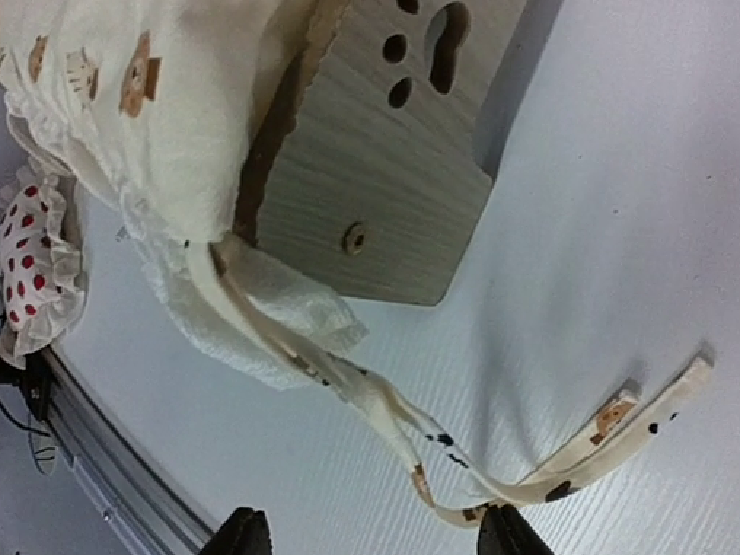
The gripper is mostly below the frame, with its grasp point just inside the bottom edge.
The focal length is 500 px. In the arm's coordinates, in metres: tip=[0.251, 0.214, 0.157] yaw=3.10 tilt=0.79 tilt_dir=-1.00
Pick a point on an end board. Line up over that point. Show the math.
End board: at (389, 143)
Spot straight below the gripper: (543, 421)
Gap right in the image ~ -0.029 m
Gap up in the image ~ 0.112 m
Image right, in the arm's axes = (cos(yaw), sin(yaw)) = (cos(3.10), sin(3.10)) = (-0.999, 0.042)
Image up, in the arm's axes = (-sin(yaw), cos(yaw)) = (-0.042, -0.999)
Move = gap right * image right + gap up * image up = -0.029 * (-0.999, 0.042) + 0.112 * (-0.042, -0.999) = (0.024, -0.113) m
New position = tip + move = (0.251, 0.214) + (0.024, -0.113) = (0.275, 0.101) m
Length of the move = sqrt(0.024**2 + (-0.113)**2) = 0.116 m
Already lined up (within 0.02 m)? 0.116 >= 0.02, so no
